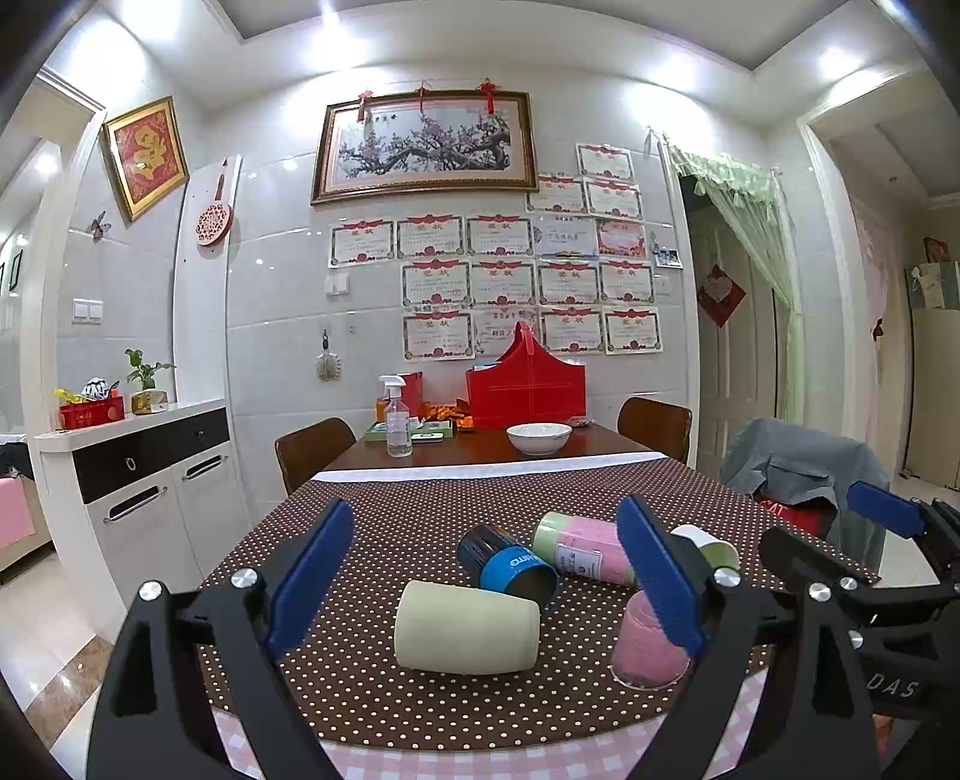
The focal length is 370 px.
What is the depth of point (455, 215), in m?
1.37
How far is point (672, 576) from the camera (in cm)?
7.4
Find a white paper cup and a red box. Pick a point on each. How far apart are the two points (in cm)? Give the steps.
White paper cup: at (721, 554), depth ~ 29.3 cm
Red box: at (528, 386), depth ~ 125.6 cm
Gap across the image ~ 22.4 cm
Depth gap = 125.6 - 29.3 = 96.3 cm
Total distance = sqrt(gap across the image**2 + depth gap**2) = sqrt(22.4**2 + 96.3**2) = 98.9 cm
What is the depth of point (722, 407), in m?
2.17
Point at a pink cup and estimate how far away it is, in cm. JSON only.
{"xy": [645, 662], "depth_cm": 20.1}
